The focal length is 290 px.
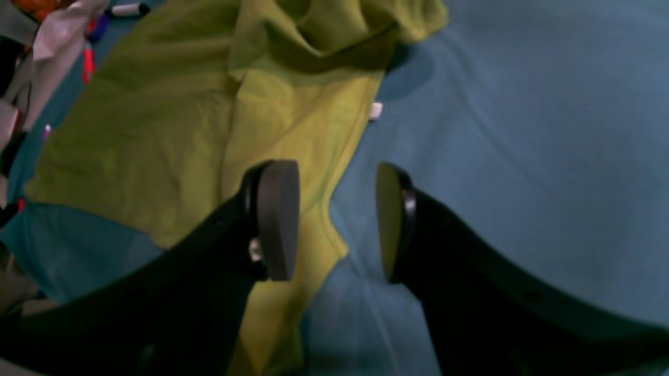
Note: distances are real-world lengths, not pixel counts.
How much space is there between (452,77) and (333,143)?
0.099m

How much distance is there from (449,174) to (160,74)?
0.353 meters

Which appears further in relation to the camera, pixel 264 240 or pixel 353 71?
pixel 353 71

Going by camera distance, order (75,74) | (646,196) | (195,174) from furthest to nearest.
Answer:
(75,74)
(195,174)
(646,196)

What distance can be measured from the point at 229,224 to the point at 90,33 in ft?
2.186

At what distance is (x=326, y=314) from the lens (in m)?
0.201

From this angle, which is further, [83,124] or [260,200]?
[83,124]

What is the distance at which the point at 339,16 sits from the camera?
21.6cm

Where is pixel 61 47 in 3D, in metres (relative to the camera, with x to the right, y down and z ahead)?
(-0.544, -0.281, 0.560)

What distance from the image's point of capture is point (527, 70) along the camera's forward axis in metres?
0.188

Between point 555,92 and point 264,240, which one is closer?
point 264,240

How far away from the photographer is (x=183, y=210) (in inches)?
10.84

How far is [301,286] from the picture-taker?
0.673 ft

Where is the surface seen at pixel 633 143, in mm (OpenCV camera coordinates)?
(166, -25, 157)

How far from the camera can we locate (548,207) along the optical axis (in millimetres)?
167

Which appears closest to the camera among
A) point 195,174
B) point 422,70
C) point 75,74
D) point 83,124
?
point 422,70

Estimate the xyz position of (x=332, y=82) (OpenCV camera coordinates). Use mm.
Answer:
(-3, -90, 244)

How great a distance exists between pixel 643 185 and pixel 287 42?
25.9cm

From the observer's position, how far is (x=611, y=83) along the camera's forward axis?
168 millimetres

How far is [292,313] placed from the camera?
7.97 inches

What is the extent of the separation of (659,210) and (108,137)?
49.9 centimetres

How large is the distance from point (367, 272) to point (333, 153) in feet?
0.298

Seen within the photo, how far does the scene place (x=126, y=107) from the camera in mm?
352
